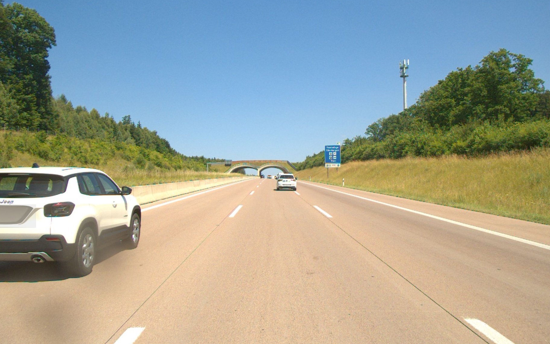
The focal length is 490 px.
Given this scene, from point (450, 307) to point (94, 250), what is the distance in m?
5.15

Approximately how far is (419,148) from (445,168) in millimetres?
25752

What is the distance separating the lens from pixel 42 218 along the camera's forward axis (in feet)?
19.0

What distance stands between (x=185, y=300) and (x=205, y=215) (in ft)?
36.8

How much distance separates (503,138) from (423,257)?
3650 cm

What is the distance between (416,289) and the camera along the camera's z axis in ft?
21.1

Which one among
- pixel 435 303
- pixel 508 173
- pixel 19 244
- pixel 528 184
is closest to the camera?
pixel 19 244

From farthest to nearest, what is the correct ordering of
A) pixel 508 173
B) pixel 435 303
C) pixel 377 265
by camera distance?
pixel 508 173
pixel 377 265
pixel 435 303

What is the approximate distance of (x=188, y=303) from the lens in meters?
5.66

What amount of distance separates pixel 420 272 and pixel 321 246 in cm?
302

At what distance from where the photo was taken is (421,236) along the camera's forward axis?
11.9m

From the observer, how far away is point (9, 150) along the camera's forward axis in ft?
214

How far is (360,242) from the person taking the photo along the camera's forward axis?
10.7 meters

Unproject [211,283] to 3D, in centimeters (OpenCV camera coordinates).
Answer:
(-86, 145, 665)

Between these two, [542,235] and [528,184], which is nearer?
[542,235]

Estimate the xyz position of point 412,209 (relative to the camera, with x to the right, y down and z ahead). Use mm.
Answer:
(5909, 1539, 20832)

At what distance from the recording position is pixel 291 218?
52.9 ft

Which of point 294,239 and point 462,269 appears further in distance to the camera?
point 294,239

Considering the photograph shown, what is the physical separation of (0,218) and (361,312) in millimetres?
3860

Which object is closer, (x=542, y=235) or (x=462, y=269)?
(x=462, y=269)

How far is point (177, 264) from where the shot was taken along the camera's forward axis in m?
8.00

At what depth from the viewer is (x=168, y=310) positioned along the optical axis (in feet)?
17.8

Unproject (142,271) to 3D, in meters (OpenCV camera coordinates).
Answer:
(-2.05, 1.46, 7.53)
